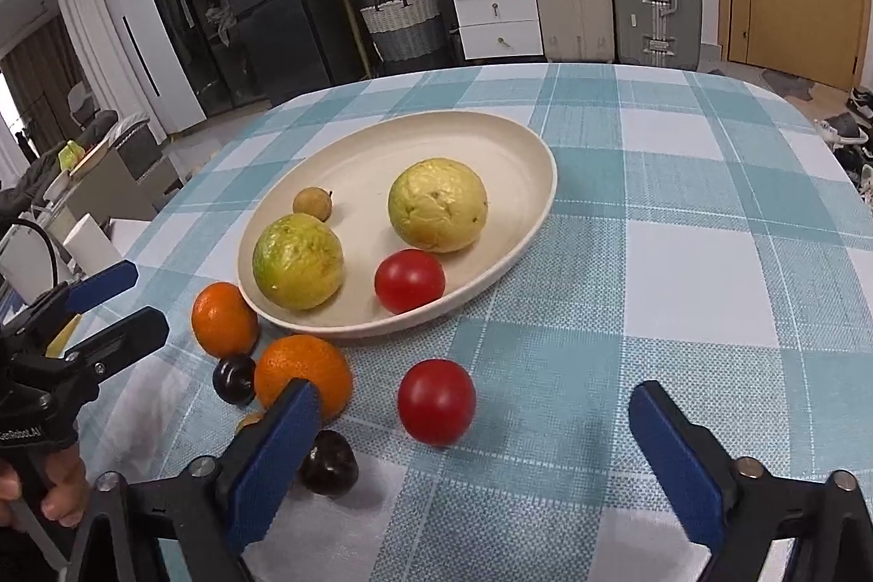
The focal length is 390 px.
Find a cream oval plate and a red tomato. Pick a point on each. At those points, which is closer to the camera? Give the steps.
Cream oval plate: at (456, 138), depth ≈ 27.3 cm
Red tomato: at (410, 281), depth ≈ 16.1 cm
Compare the depths: 16.1 < 27.3
Closer to the camera: red tomato
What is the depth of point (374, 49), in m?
1.728
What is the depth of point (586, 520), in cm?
11.2
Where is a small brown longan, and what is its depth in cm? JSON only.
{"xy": [312, 203], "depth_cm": 23.4}
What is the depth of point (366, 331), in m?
0.153
